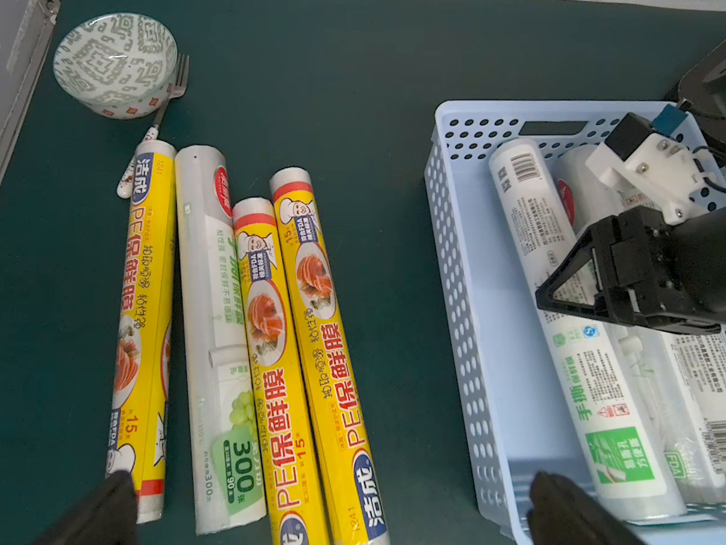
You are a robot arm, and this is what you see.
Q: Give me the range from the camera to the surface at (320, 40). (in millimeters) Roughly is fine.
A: around 498 millimeters
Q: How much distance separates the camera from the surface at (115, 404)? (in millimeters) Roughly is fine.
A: around 293 millimeters
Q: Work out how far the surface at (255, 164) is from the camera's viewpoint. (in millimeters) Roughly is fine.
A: around 421 millimeters
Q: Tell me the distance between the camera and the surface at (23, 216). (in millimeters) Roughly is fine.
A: around 373 millimeters
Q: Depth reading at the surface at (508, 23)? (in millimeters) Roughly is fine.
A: around 544 millimeters
